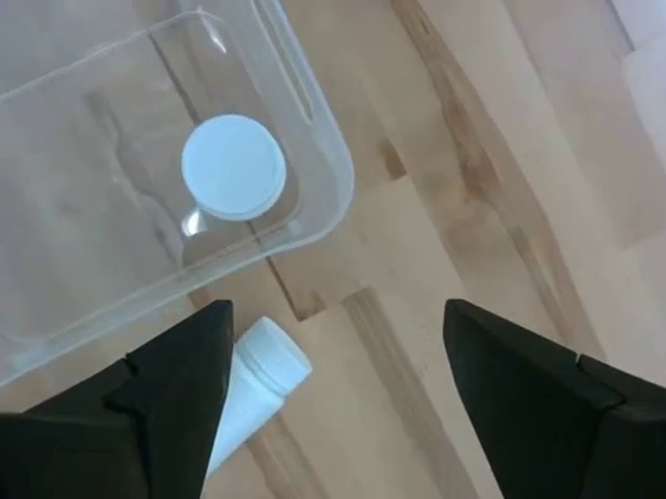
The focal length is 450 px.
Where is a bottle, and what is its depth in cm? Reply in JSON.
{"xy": [271, 369], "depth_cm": 20.3}
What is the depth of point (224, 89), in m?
0.234
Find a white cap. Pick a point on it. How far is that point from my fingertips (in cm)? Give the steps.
Where the fingertips would meet: pixel (350, 323), depth ≈ 10.9 cm
White cap: pixel (233, 157), depth ≈ 16.1 cm
Ahead = object depth - fingertip depth = 16.1 - 10.9 = 5.2 cm
Right of the fingertips ≈ -3.6 cm
Down from the fingertips ≈ -5.0 cm
Total distance = sqrt(ahead^2 + right^2 + down^2) = sqrt(5.2^2 + (-3.6)^2 + (-5.0)^2) = 8.1 cm
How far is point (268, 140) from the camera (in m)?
0.162
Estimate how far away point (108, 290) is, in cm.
23.3
